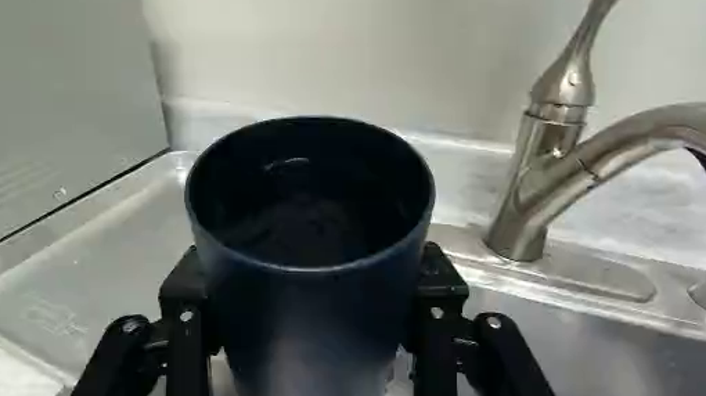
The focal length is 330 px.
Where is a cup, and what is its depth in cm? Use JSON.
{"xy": [310, 207], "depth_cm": 16.7}
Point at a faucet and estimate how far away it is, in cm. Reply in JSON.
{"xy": [555, 168], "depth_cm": 26.4}
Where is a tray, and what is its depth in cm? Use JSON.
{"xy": [42, 292], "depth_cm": 30.2}
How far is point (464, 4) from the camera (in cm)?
36.3
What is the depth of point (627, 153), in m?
0.212
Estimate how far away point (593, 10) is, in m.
0.239
